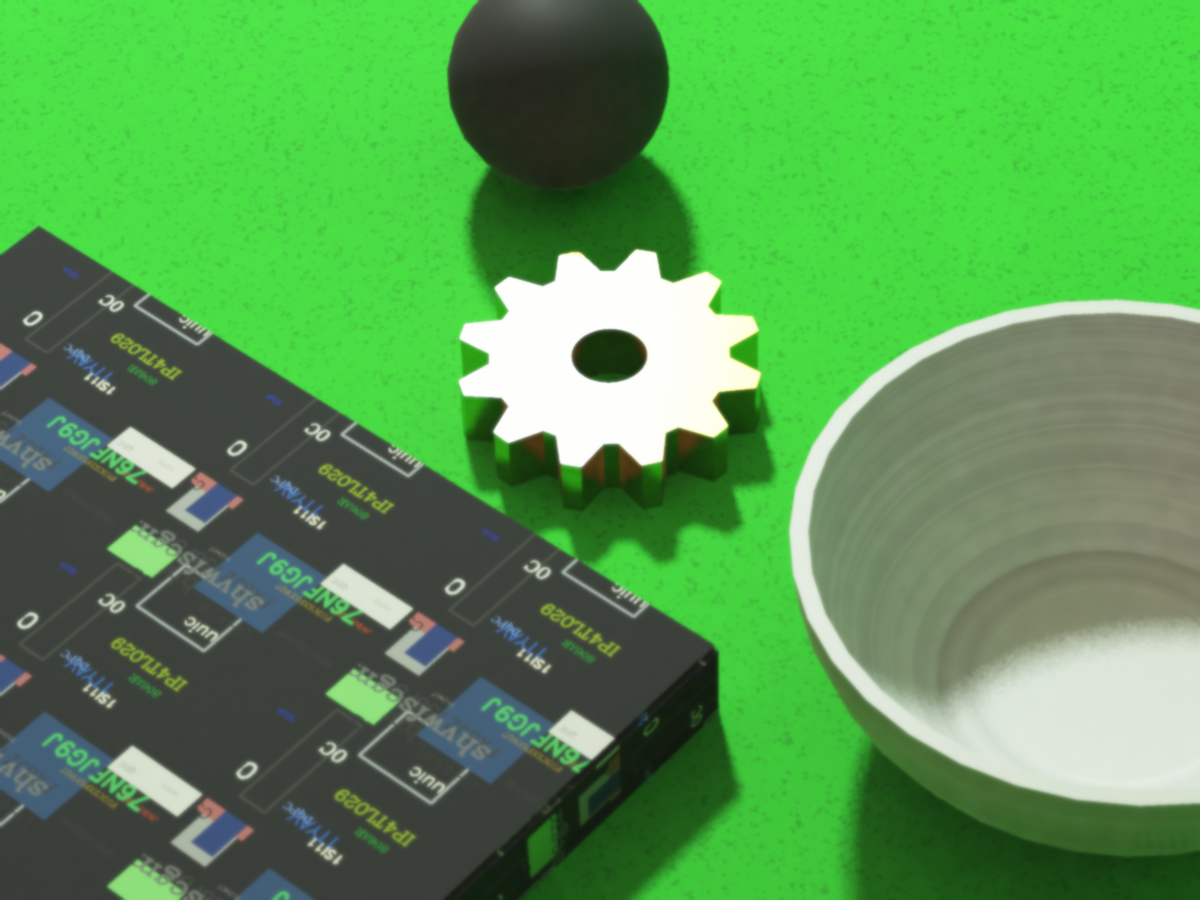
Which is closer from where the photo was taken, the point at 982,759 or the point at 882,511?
the point at 982,759

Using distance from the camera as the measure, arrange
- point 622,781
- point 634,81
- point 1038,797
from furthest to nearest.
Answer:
point 634,81 > point 622,781 > point 1038,797

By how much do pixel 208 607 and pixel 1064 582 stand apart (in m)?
0.15

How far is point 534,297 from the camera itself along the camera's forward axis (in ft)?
2.47

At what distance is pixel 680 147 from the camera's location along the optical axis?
2.619ft

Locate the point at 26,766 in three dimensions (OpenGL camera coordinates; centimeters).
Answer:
(-9.5, -5.3, -67.4)

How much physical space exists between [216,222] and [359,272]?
32mm

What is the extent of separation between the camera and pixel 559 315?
75.0cm

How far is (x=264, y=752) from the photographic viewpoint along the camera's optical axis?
67.5 centimetres

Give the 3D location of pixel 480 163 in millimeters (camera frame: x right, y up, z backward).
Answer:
(-23, 56, -797)

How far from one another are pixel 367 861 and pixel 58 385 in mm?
124

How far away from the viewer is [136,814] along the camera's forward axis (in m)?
0.67

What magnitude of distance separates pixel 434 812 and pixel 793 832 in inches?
2.45

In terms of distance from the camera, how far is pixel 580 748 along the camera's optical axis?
67.4 centimetres

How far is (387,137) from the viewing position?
80.2cm

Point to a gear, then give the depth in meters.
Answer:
(616, 422), 0.731 meters

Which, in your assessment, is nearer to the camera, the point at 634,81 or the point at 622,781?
the point at 622,781

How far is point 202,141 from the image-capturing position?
2.635 feet
